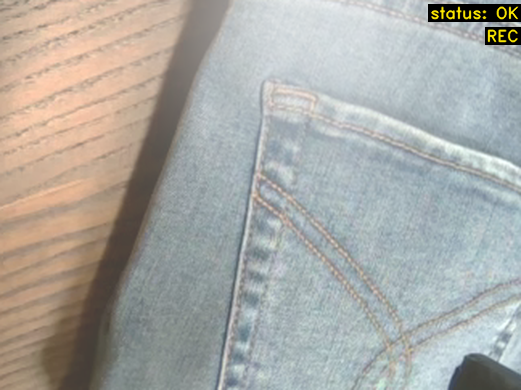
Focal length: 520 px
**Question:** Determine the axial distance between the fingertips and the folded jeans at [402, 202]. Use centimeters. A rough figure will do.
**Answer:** 8 centimetres

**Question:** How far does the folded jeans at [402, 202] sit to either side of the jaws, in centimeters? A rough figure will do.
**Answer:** 6 centimetres right

